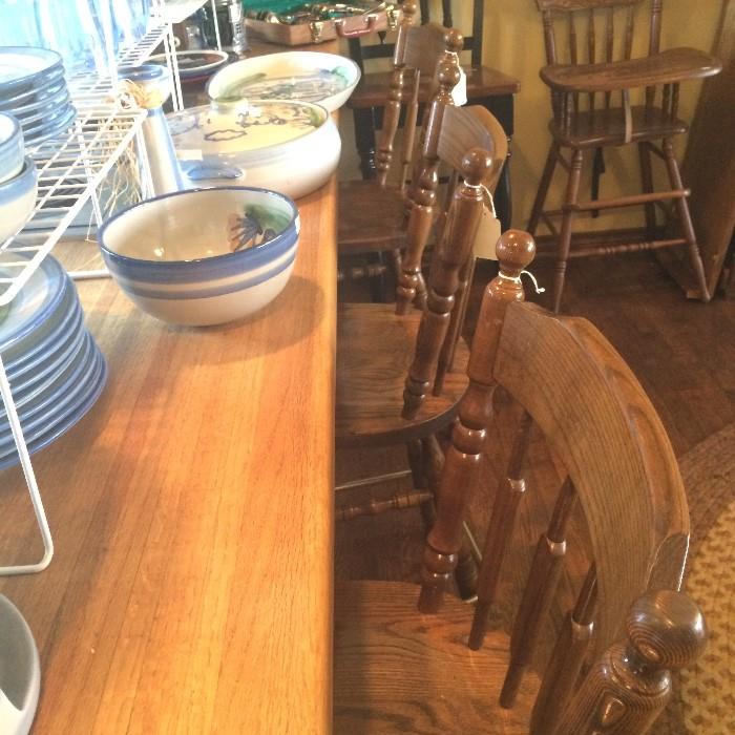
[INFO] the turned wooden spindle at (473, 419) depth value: 121.4 centimetres
